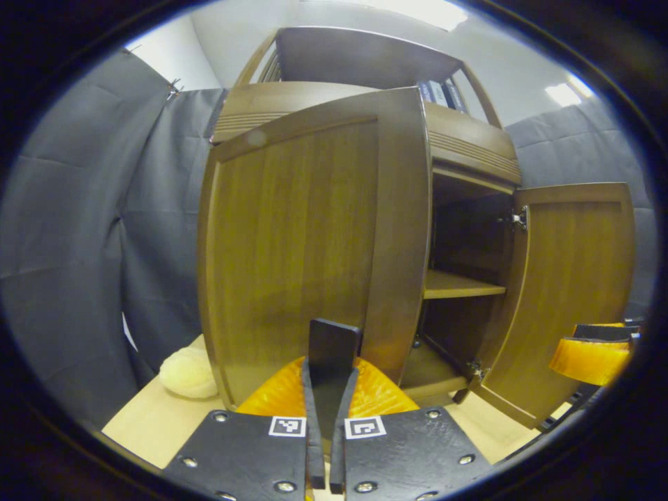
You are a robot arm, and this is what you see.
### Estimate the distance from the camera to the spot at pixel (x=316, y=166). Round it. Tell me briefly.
Around 18 centimeters.

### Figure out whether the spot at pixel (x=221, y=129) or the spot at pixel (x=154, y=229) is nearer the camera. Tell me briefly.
Should be the spot at pixel (x=221, y=129).

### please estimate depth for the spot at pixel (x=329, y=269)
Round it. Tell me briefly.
I'd estimate 18 centimeters.

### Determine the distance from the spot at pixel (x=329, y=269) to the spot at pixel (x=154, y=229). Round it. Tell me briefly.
They're about 96 centimeters apart.

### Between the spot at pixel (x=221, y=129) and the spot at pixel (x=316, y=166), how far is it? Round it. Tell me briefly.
It's about 24 centimeters.

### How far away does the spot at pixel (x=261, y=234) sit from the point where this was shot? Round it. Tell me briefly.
Close to 22 centimeters.

